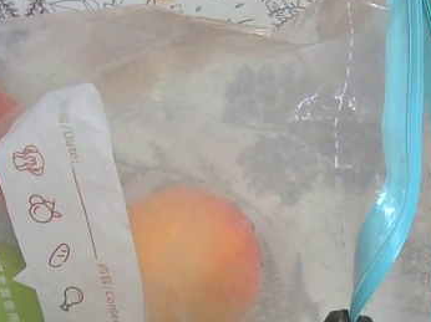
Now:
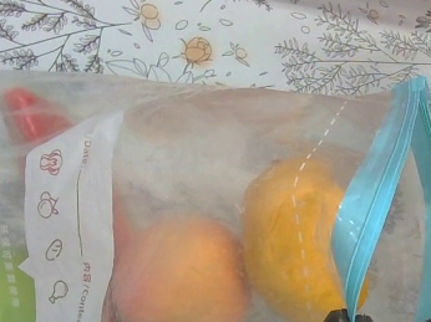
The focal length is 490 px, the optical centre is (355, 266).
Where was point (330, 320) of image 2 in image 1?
on the gripper
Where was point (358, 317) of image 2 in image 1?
on the gripper
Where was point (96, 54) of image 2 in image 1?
out of view
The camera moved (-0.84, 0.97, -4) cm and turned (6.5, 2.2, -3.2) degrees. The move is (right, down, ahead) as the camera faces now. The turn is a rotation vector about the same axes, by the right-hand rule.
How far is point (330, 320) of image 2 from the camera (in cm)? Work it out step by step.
In image 1: it moves with the camera, so can't triangulate
Depth by eye ≈ 13.7 cm
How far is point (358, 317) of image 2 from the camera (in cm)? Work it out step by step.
In image 1: it moves with the camera, so can't triangulate
Depth by eye ≈ 13.9 cm
